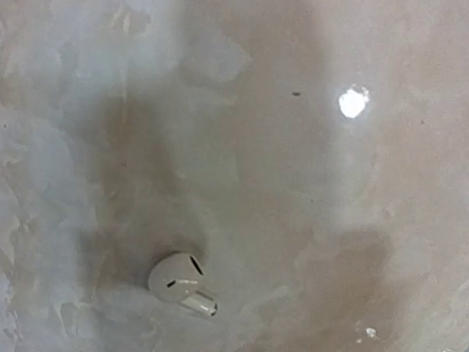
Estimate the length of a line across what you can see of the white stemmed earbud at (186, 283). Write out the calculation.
Actual size ≈ 1.6 cm
Edge pixels: (180, 303), (195, 258)
Size in the image = sqrt((195 - 180)^2 + (303 - 258)^2) = 47 px
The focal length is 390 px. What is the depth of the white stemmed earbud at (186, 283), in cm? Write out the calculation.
Depth = focal length * actual size / size in the image = 390 * 1.6 / 47 = 13.3 cm
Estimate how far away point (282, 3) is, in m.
0.094
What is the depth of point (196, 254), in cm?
13.0
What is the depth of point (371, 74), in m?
0.102
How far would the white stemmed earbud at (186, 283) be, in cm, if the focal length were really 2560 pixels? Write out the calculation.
Depth = focal length * actual size / size in the image = 2560 * 1.6 / 47 = 87.1 cm
